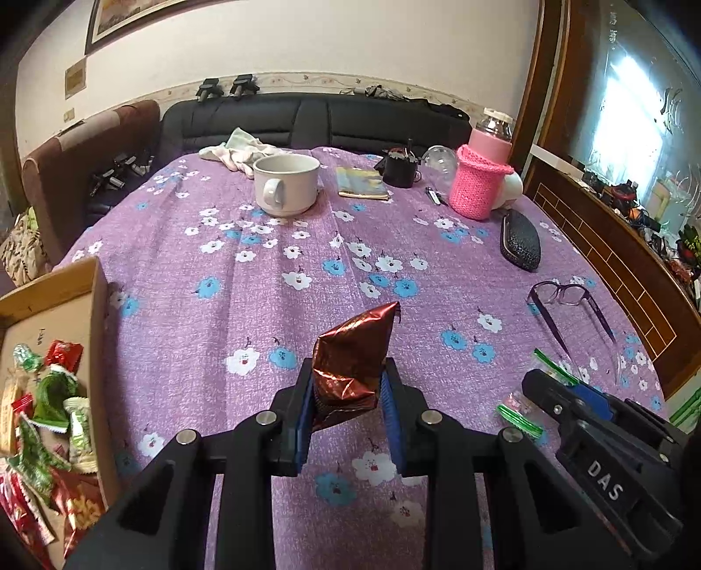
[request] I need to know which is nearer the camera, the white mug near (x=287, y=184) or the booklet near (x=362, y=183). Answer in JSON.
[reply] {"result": "white mug"}
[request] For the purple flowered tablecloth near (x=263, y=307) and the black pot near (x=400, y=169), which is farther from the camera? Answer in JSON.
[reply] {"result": "black pot"}
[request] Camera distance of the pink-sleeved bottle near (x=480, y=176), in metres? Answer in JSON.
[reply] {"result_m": 0.350}
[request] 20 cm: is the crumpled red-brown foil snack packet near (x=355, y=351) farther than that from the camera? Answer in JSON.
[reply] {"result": false}
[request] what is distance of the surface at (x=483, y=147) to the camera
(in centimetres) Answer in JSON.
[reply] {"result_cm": 32.7}
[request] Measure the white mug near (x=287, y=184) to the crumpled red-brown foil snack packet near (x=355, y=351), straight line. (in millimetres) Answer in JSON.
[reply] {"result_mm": 248}
